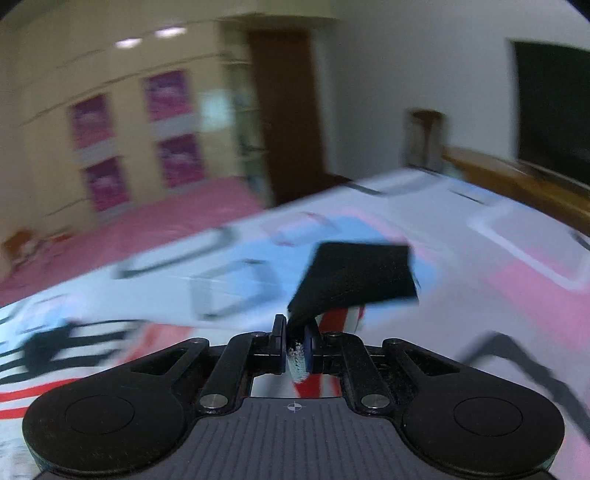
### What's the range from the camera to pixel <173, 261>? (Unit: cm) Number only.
47.6

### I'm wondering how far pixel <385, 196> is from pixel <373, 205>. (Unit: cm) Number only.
5.8

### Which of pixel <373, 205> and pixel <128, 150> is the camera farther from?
pixel <128, 150>

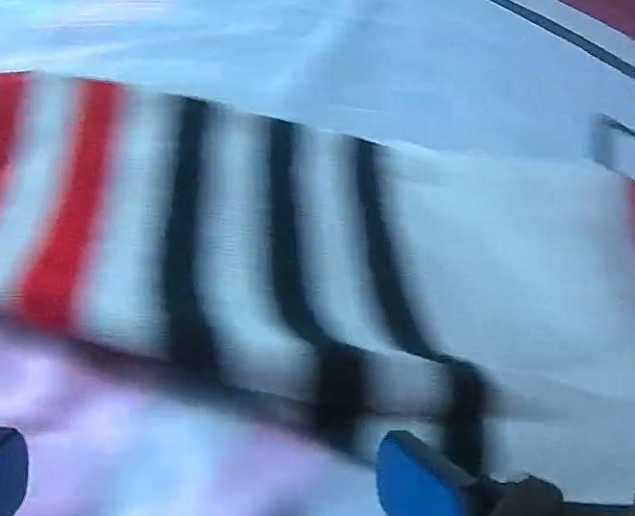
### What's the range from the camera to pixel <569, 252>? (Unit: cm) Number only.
28.3

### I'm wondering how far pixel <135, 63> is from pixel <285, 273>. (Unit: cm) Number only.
12.0

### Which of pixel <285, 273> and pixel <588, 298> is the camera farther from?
pixel <588, 298>

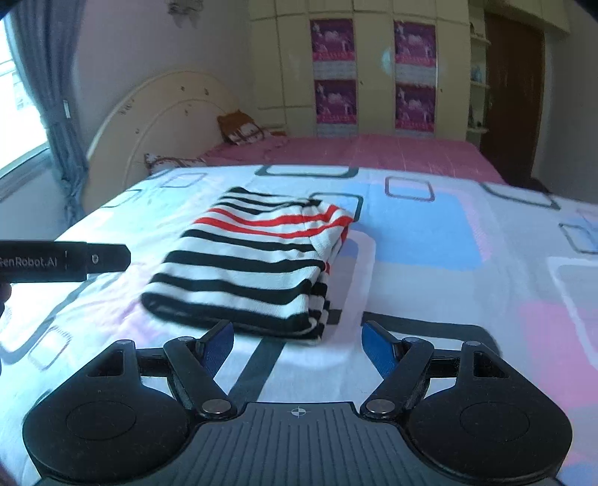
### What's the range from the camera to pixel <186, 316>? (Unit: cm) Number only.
27.2

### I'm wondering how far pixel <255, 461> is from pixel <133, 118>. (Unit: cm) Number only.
147.7

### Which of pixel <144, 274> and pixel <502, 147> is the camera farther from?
pixel <502, 147>

